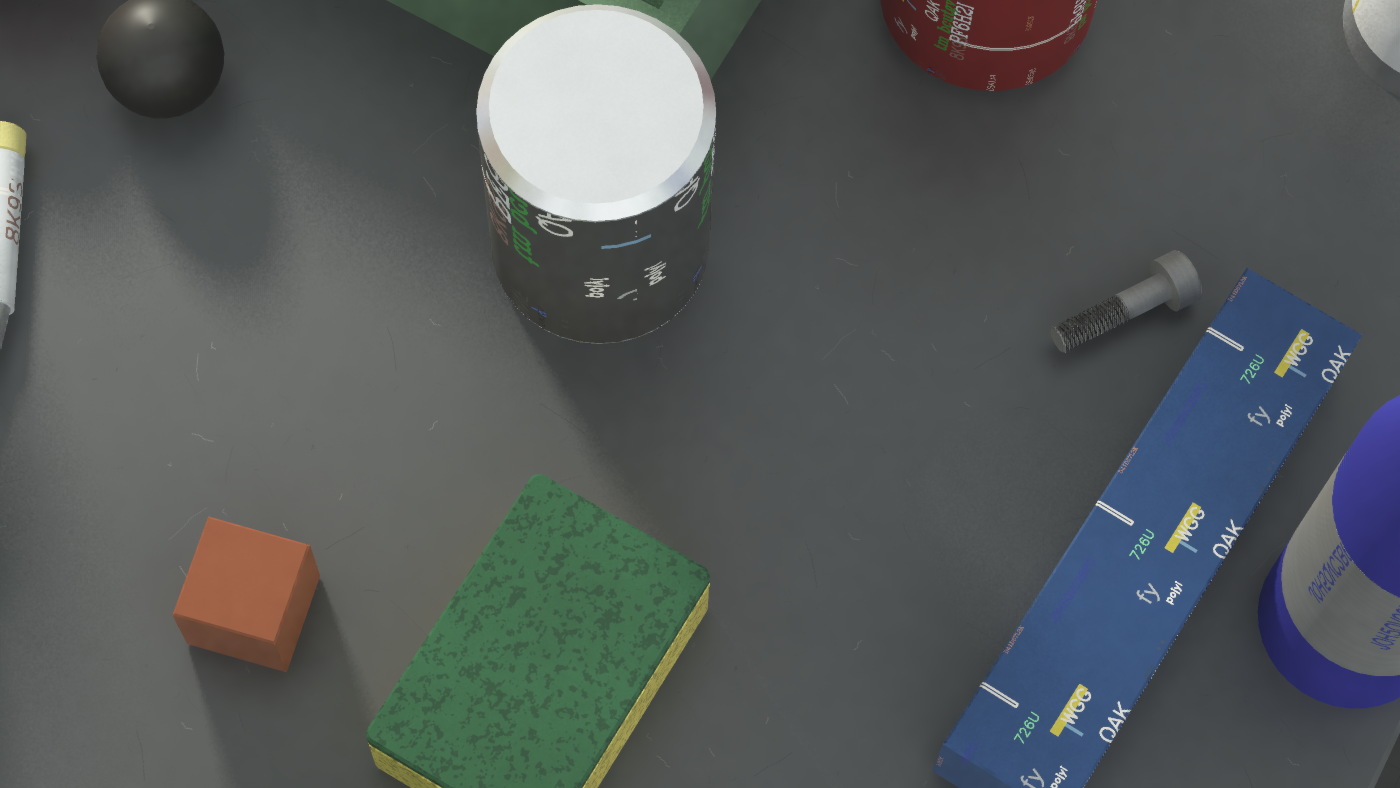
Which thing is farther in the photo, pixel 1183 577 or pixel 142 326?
pixel 142 326

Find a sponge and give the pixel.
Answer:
(542, 652)

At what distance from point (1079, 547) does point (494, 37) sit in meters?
0.270

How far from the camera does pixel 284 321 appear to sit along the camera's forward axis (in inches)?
40.51

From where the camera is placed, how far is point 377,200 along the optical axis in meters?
1.045

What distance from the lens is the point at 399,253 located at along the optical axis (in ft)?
3.407

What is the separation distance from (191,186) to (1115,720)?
363 millimetres

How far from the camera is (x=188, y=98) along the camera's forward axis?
1030mm

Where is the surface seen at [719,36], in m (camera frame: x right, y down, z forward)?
(0.007, -0.122, 1.042)

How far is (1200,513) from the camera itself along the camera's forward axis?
3.189 feet

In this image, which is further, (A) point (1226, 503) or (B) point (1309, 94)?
(B) point (1309, 94)

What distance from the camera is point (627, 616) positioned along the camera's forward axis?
956 mm

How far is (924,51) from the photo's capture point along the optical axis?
1048 mm

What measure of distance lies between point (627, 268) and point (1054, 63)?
0.185 metres

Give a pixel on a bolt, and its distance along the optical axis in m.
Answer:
(1134,301), 1.022 m

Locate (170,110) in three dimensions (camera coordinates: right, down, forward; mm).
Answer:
(-179, -96, 1032)

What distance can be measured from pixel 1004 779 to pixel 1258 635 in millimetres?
112

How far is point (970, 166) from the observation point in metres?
1.054

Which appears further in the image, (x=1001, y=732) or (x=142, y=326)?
(x=142, y=326)
